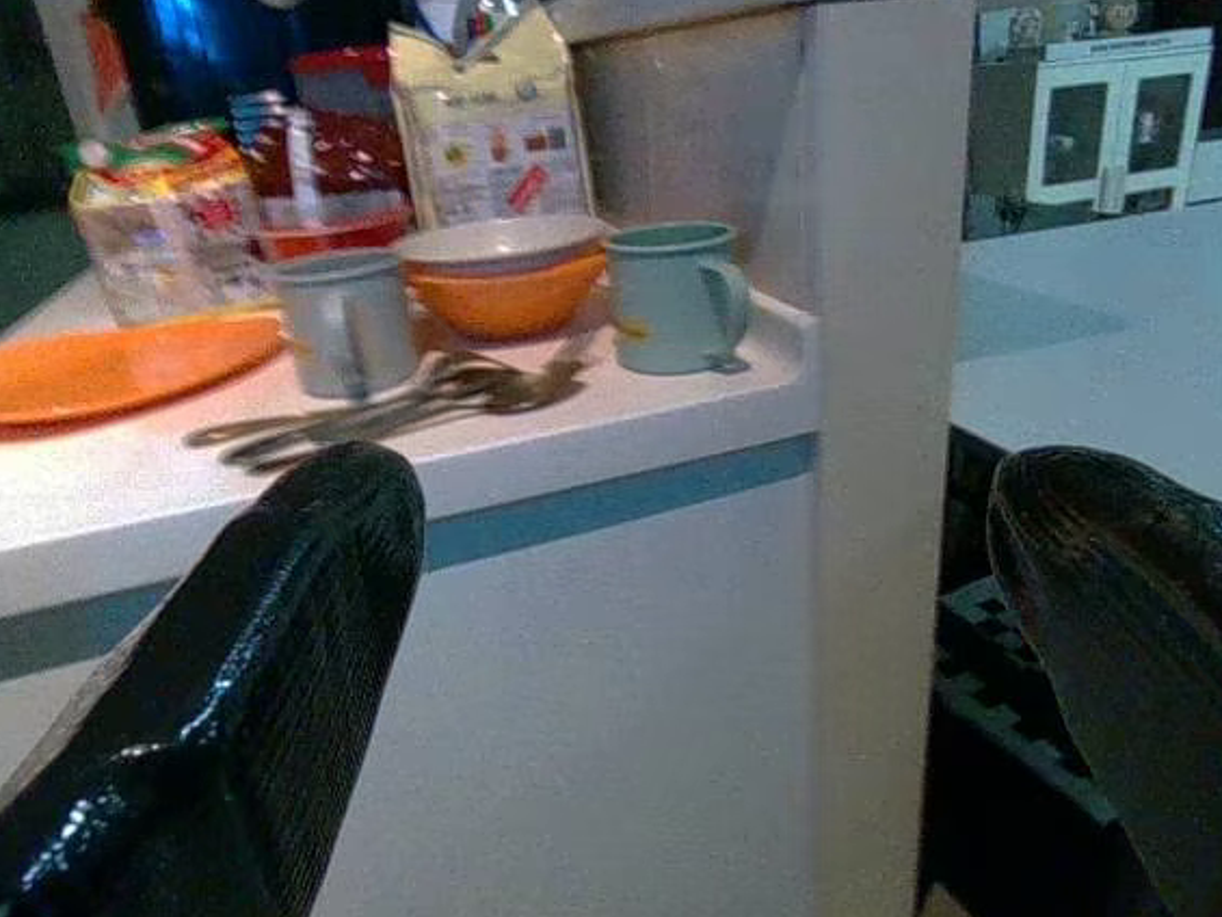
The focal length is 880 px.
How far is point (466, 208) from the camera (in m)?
0.73
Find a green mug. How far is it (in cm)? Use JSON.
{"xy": [680, 299], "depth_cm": 52.5}
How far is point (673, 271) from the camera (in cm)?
51.9
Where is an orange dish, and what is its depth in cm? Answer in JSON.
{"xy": [517, 306], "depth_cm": 59.5}
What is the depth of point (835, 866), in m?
0.68
